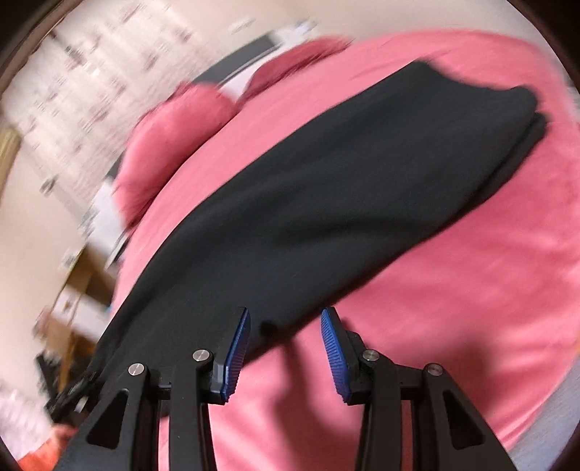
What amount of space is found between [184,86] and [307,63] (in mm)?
995

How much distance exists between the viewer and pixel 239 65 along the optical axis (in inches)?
56.56

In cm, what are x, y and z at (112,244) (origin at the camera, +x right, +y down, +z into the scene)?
(-167.6, -6.6, 166.3)

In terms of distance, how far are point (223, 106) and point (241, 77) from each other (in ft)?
3.090

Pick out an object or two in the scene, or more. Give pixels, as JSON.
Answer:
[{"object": "pink cover", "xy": [453, 290]}]

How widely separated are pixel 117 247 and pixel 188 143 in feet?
3.975

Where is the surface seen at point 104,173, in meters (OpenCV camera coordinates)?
(-1.610, -0.683, 1.386)

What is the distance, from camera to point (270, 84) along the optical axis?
3.605ft

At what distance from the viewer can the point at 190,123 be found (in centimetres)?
94.1

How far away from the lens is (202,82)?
1397mm

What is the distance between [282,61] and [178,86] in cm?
89.5

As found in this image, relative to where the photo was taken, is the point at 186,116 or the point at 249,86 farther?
the point at 249,86

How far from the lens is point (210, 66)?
4.488 ft

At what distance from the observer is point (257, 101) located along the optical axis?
3.231 ft

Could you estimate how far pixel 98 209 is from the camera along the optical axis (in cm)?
146.3

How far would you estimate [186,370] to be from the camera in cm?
6.6

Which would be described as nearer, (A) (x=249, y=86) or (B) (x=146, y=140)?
(B) (x=146, y=140)
